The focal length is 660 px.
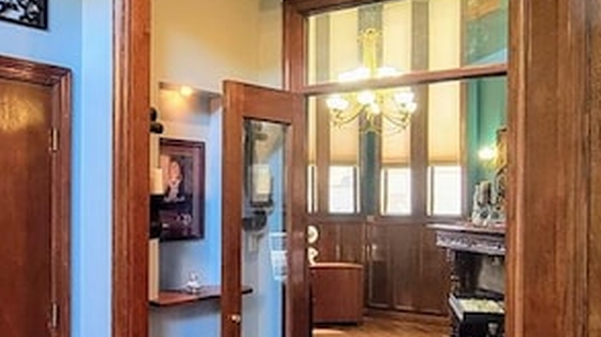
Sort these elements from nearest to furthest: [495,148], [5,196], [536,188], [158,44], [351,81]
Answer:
[536,188] < [5,196] < [158,44] < [351,81] < [495,148]

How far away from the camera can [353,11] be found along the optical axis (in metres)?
4.04

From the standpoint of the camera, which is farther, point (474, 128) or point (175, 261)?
point (474, 128)

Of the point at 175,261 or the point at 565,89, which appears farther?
the point at 175,261

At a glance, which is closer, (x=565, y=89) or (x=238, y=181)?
(x=565, y=89)

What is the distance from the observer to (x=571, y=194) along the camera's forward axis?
199cm

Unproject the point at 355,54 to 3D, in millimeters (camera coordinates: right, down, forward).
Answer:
(302, -666, 4024)

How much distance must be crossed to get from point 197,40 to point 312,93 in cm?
76

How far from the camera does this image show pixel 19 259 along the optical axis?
246 centimetres

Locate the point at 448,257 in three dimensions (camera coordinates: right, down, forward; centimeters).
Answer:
(181, 114, 864)

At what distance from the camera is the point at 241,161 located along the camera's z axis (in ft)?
10.5

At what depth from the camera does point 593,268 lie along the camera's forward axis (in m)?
2.00

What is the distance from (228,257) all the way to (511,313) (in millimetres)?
1484

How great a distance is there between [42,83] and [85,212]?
22.3 inches

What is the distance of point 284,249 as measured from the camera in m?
3.57

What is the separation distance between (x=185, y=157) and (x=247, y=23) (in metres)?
0.95

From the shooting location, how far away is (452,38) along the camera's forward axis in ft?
12.4

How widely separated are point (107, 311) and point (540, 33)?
1848mm

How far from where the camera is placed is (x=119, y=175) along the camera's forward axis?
8.52 ft

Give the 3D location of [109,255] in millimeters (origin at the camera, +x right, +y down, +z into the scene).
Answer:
(-789, 359, 2604)

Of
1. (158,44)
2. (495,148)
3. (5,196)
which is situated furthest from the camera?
(495,148)

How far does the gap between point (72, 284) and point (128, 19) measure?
1132 mm

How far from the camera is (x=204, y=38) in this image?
3423mm
